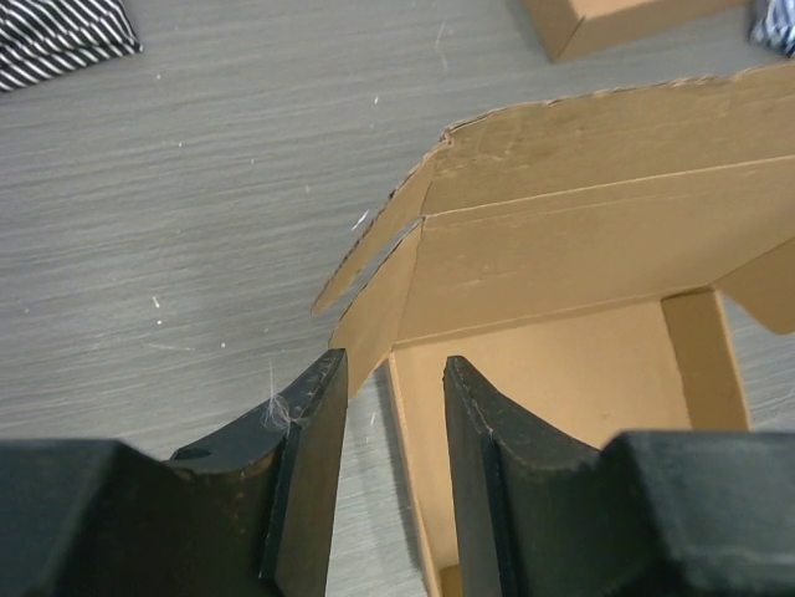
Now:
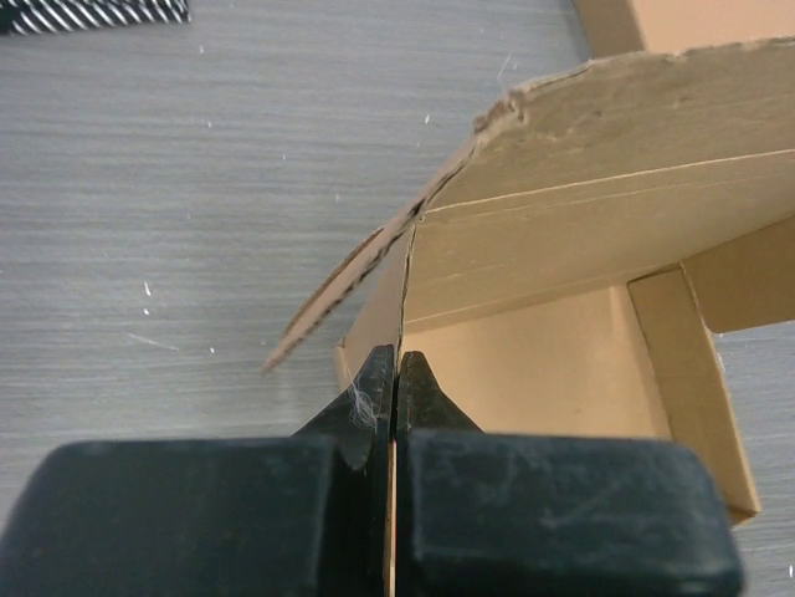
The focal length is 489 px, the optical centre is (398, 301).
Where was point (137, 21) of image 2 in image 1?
[94, 61]
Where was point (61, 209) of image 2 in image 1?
[66, 246]
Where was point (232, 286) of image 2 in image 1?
[229, 286]
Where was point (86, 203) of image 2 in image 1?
[86, 237]
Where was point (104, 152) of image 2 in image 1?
[92, 188]
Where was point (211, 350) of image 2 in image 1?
[222, 344]
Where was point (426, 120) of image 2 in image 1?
[376, 100]
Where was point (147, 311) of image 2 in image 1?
[159, 321]
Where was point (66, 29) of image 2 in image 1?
[33, 81]
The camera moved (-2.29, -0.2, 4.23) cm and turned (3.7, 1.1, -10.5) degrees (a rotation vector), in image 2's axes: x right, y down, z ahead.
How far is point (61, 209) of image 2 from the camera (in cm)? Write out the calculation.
Match in image 1: (66, 246)
Lens distortion: small
Without the rotation = (66, 246) rotated by (-3.7, -1.1, 10.5) degrees = (68, 217)
Shift in y = 217 - 209 = 8 px, too small to triangulate
Depth by eye ≈ 36.0 cm
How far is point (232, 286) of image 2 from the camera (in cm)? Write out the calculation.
Match in image 1: (229, 286)
Lens distortion: small
Without the rotation = (229, 286) rotated by (-3.7, -1.1, 10.5) degrees = (222, 286)
Shift in x = 222 - 232 = -10 px
Pixels from centre = 222 - 398 = -176 px
Depth = (focal length × move right - pixels from centre × move ahead) / shift = (489 × (-2.29) - (-176) × 4.23) / (-10) = (-1119.81 - (-744.48)) / (-10) = -375.33 / (-10) = 37.5 cm
